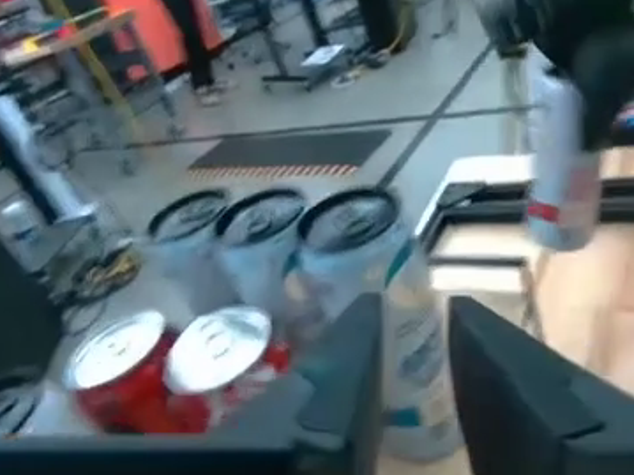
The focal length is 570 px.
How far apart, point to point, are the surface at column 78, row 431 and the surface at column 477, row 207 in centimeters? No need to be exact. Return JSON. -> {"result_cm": 60}
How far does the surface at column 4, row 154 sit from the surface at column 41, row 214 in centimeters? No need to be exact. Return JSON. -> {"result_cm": 41}
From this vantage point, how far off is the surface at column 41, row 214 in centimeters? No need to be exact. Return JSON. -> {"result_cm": 339}
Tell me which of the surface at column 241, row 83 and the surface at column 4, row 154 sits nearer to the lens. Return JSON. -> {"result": "surface at column 4, row 154"}
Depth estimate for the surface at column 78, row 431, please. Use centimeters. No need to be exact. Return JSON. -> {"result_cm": 26}
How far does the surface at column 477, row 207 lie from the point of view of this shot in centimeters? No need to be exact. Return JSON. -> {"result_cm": 75}
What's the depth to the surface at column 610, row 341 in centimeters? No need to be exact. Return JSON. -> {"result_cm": 52}
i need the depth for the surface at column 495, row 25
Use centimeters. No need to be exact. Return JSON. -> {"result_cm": 39}
